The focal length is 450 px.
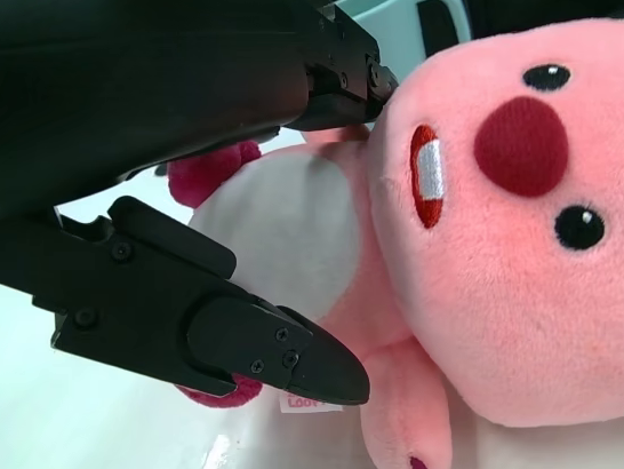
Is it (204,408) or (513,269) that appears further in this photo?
(204,408)

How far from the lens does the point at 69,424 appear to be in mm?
222

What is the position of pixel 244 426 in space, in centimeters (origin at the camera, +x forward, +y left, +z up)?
(18.5, 2.8, -7.8)

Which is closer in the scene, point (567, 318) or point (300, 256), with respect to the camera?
point (567, 318)

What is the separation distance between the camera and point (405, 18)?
0.249m

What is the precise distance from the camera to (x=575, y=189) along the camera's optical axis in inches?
3.56

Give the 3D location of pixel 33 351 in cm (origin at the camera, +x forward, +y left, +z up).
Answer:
(28.5, 17.5, -7.4)

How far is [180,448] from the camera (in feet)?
0.615

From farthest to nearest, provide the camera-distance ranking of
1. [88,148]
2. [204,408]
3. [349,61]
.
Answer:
[204,408], [349,61], [88,148]

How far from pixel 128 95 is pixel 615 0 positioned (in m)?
0.741

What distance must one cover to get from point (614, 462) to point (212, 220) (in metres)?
0.136

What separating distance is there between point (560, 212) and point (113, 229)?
0.089 meters

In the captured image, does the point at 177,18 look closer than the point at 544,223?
Yes

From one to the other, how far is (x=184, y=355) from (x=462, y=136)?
0.076m

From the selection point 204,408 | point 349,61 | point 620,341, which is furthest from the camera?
point 204,408

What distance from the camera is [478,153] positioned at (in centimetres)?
9.8

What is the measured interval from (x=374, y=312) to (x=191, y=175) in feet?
0.219

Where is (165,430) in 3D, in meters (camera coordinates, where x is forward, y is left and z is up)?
(0.197, 0.064, -0.086)

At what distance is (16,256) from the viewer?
7.3 cm

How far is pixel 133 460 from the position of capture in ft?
0.628

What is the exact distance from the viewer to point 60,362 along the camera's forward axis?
0.874 feet

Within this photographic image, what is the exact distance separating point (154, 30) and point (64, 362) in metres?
0.259

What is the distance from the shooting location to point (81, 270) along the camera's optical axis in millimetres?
79
